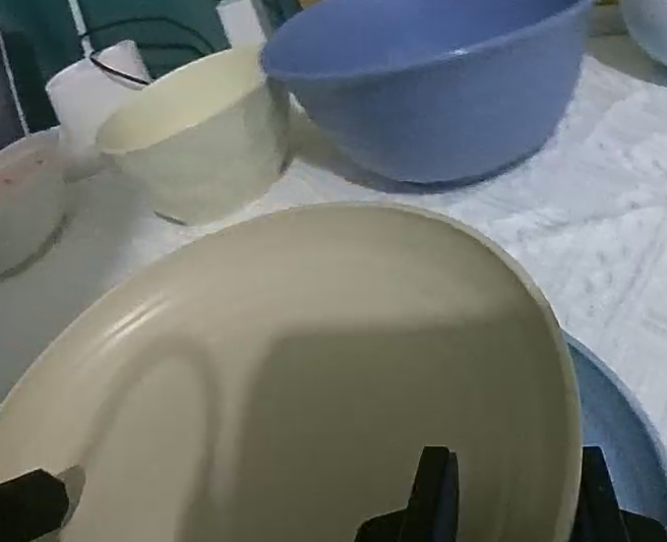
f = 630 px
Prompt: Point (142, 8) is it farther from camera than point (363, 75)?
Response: Yes.

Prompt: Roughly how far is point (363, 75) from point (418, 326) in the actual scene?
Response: Roughly 10 cm.

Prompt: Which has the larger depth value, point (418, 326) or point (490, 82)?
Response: Point (490, 82).

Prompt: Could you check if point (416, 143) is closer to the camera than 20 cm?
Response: No.

